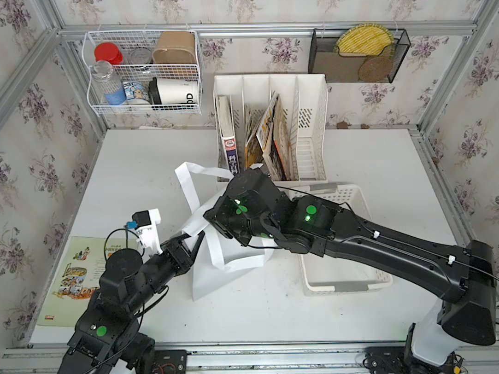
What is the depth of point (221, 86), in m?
1.01
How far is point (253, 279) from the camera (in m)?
0.88
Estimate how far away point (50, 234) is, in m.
0.95
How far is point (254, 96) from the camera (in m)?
1.03
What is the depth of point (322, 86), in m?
1.00
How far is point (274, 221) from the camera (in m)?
0.51
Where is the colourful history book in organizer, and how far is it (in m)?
(280, 155), 0.946 m
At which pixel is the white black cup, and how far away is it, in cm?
(161, 91), 93.8 cm
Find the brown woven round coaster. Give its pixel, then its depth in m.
(371, 69), 0.987 m
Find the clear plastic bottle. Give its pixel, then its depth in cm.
(108, 86), 92.8 cm
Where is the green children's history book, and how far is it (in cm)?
(68, 291), 85.4 cm
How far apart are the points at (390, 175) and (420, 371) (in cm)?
58.4
